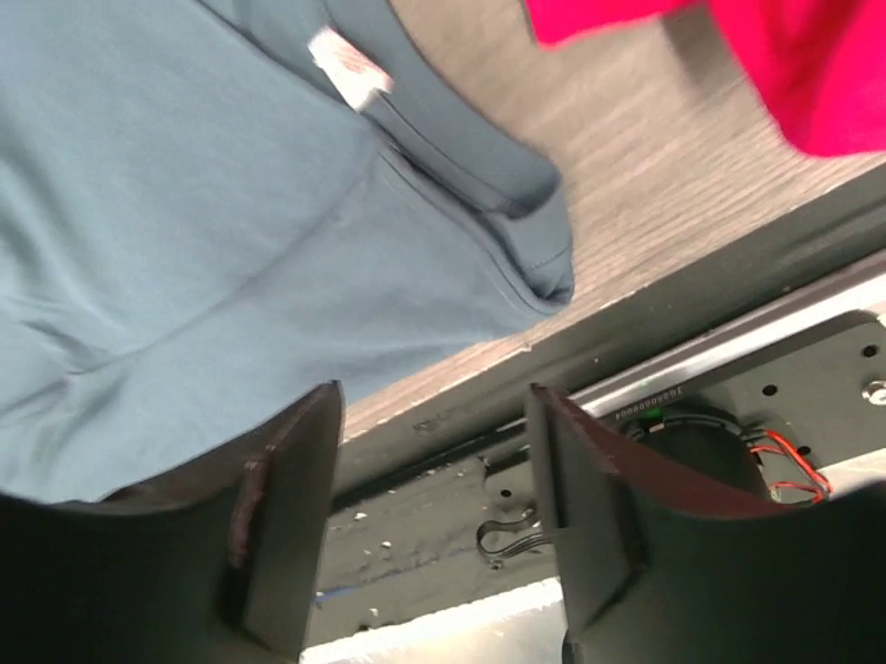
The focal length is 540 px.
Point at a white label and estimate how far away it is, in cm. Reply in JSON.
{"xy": [345, 68], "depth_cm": 20.4}
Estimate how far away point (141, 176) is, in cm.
24.6
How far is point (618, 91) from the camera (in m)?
0.20
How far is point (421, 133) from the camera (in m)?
0.21
